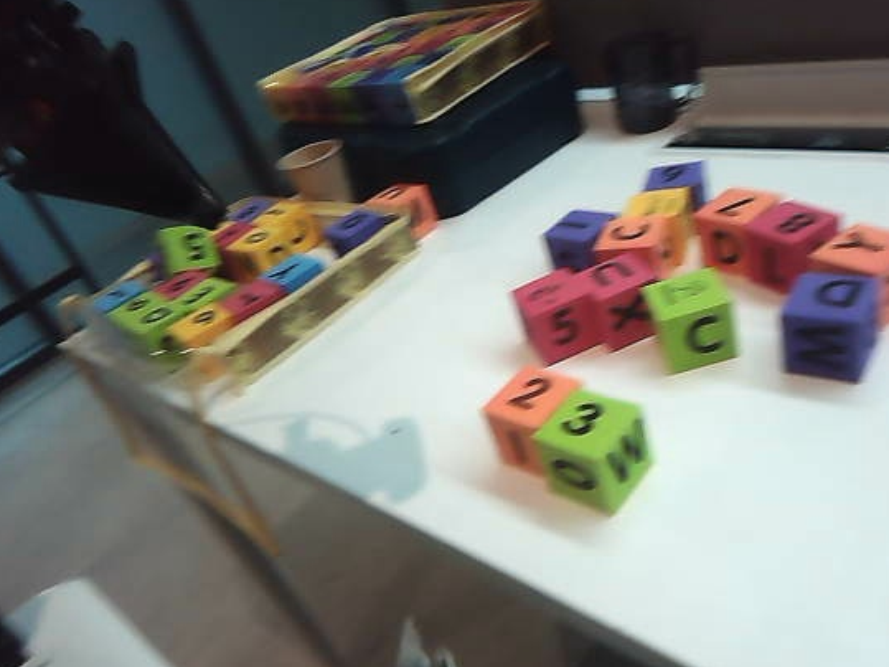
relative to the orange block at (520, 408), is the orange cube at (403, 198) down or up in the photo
Up.

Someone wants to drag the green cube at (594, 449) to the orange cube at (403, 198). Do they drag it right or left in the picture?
Left.

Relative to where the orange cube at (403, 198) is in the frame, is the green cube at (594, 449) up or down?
Down.

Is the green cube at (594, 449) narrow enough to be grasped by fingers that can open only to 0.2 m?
Yes.

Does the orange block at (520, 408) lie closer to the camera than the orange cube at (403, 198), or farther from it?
Closer.

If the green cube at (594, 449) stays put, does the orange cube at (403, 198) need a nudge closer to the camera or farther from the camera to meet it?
Closer.

